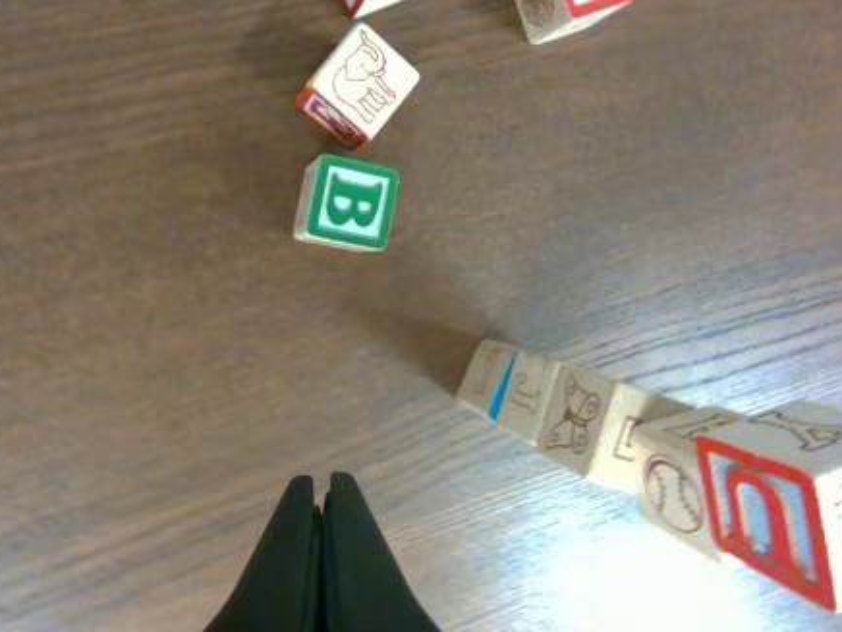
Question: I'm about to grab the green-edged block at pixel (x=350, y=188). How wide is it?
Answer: 3.4 cm, roughly.

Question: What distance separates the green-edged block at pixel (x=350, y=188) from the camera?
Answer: Around 22.5 cm.

